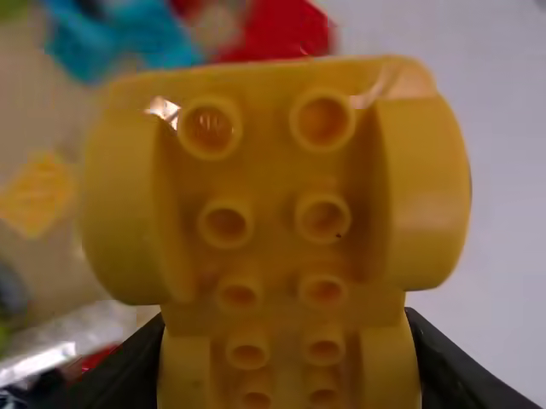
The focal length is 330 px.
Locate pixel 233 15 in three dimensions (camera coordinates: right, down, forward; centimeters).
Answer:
(-3.2, -13.3, 22.8)

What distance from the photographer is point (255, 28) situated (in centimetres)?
22.3

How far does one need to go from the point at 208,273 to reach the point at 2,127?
0.776ft

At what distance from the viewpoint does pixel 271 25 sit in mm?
220

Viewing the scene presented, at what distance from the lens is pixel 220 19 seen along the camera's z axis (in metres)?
0.227

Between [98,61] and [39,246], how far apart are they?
0.130 meters

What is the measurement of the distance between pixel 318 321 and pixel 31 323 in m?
0.242

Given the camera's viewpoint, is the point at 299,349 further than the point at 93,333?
No

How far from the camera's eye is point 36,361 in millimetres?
206

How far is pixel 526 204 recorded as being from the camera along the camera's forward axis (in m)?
0.280

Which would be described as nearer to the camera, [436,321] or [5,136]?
[5,136]

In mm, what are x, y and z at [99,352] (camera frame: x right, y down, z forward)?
(-118, 94, 215)

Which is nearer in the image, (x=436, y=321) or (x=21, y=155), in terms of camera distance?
(x=21, y=155)

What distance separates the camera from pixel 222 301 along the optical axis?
67mm

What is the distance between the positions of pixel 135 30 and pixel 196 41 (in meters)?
0.038

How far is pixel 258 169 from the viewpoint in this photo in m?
0.061

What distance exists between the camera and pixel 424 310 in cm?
27.0

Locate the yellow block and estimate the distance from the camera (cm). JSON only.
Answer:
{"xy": [274, 191], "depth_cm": 6.2}
